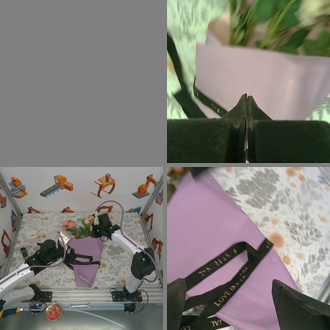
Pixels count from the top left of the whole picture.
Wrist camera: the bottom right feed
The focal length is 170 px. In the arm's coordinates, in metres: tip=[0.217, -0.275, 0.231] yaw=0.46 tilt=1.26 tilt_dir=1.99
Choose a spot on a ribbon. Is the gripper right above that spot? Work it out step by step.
Ribbon: at (233, 282)
Spot straight below the gripper: (219, 307)
Gap right in the picture ≈ 0.027 m
Gap up in the picture ≈ 0.049 m
Picture right, in the arm's axes = (cos(yaw), sin(yaw)) = (cos(0.46), sin(0.46)) = (0.896, 0.444)
Picture up, in the arm's axes = (-sin(yaw), cos(yaw)) = (-0.444, 0.896)
Move = gap right · picture right + gap up · picture up = 0.027 · (0.896, 0.444) + 0.049 · (-0.444, 0.896) = (0.002, 0.056) m
New position = tip + move = (0.217, -0.275) + (0.002, 0.056) = (0.219, -0.219) m
Distance to move = √(0.002² + 0.056²) = 0.056 m
Lined up (within 0.02 m)? 0.056 ≥ 0.02, so no
